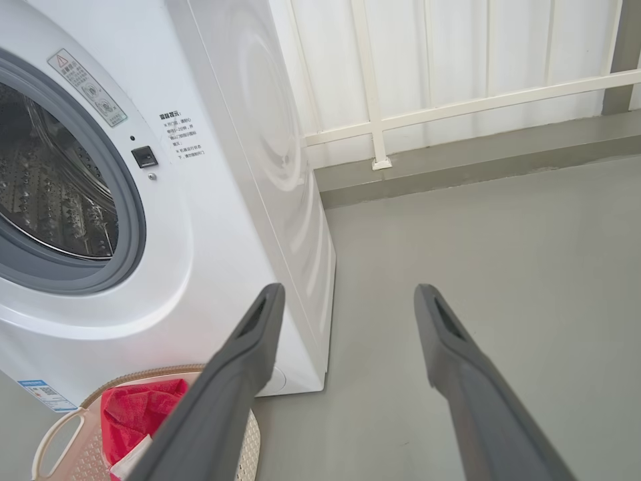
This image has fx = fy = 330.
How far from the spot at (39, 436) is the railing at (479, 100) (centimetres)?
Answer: ~149.2 centimetres
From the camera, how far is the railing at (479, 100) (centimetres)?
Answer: ~107.4 centimetres
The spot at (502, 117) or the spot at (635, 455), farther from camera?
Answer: The spot at (502, 117)
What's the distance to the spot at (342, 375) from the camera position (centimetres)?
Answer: ~62.0 centimetres
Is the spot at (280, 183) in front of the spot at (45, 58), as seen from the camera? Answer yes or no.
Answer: No
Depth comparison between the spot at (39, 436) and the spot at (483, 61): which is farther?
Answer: The spot at (483, 61)
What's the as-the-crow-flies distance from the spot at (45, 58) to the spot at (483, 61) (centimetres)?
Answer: ~114.8 centimetres
